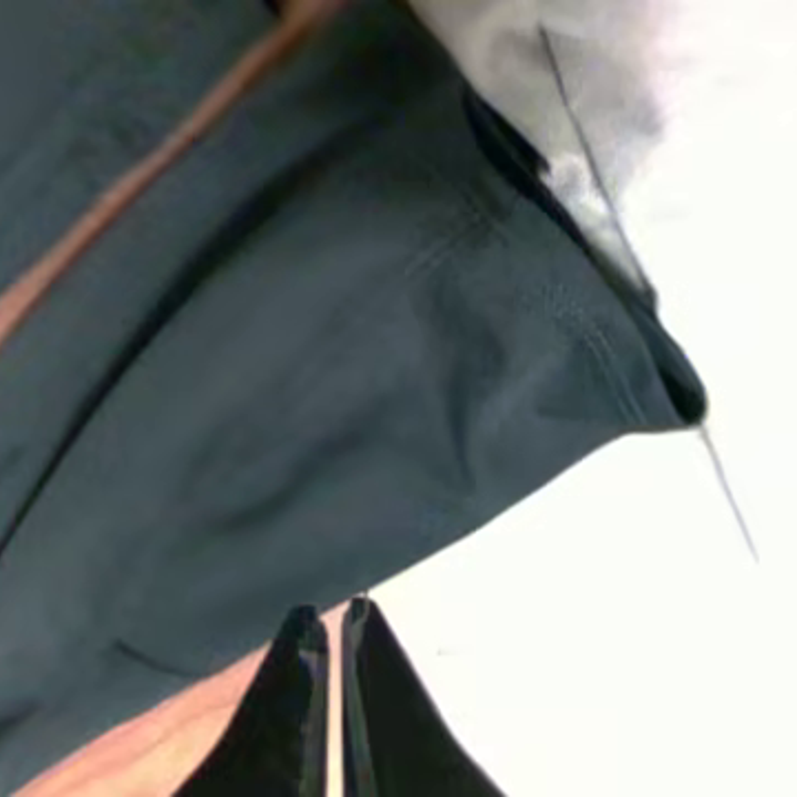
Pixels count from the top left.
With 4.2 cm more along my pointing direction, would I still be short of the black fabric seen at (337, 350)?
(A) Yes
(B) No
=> A
